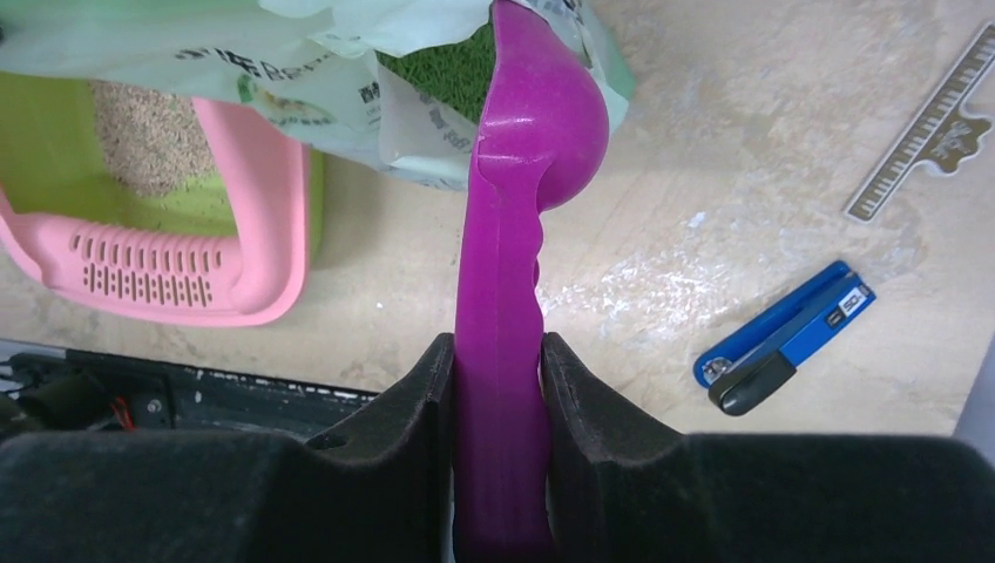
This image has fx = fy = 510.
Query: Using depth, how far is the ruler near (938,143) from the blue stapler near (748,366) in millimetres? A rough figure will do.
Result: About 212 mm.
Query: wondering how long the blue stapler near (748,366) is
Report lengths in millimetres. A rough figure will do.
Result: About 143 mm.
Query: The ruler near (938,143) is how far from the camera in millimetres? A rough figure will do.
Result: About 369 mm.
